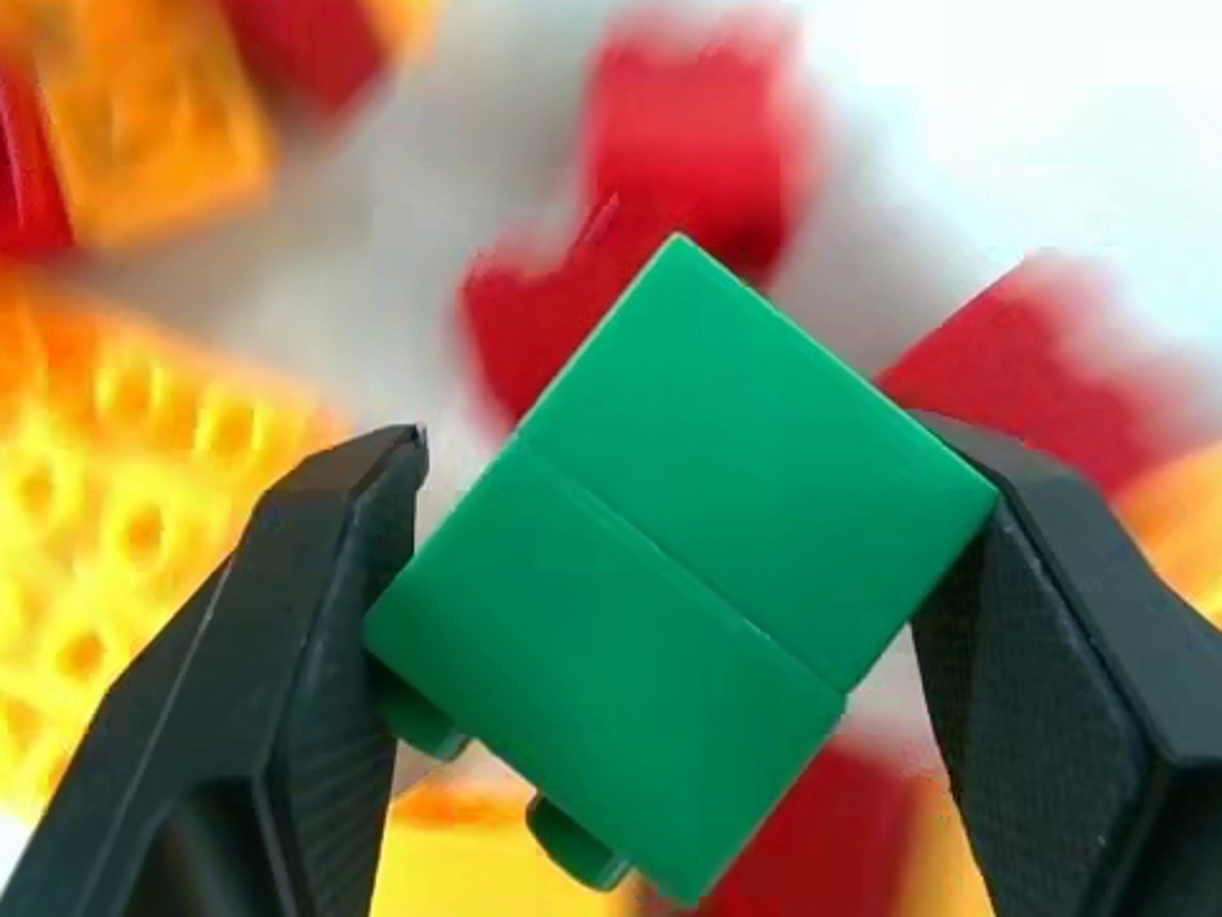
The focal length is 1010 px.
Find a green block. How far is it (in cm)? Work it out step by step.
Pixel: (682, 560)
Edge pixels: (521, 773), (843, 367)
Apparent size = sqrt((843 - 521)**2 + (773 - 367)**2) = 518 px
Physical size ~ 4.0 cm
Distance = focal length * physical size / apparent size = 1010 * 4.0 / 518 = 7.8 cm
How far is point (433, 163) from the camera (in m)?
0.16
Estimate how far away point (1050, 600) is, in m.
0.07
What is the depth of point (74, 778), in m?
0.06
